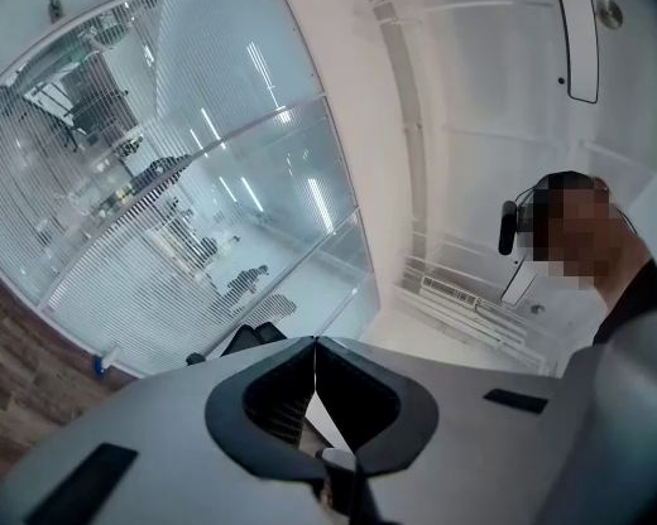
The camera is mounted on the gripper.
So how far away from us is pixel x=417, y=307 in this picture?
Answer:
It's 3.14 meters away.
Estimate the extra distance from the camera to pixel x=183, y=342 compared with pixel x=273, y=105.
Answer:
0.16 meters more distance.
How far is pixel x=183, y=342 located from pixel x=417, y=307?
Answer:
About 3.26 meters.
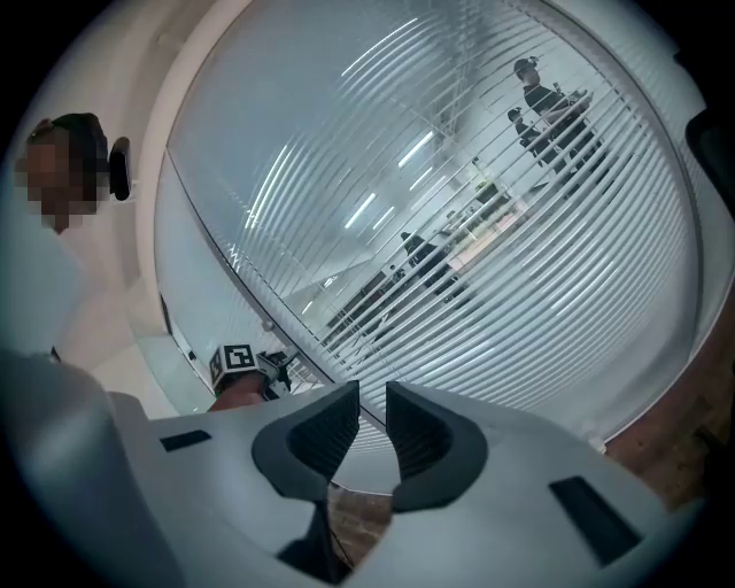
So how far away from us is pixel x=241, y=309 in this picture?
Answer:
It's 0.45 meters away.
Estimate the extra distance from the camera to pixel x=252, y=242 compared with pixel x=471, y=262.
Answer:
0.12 meters more distance.
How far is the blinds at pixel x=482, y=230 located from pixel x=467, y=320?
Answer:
About 0.15 meters.
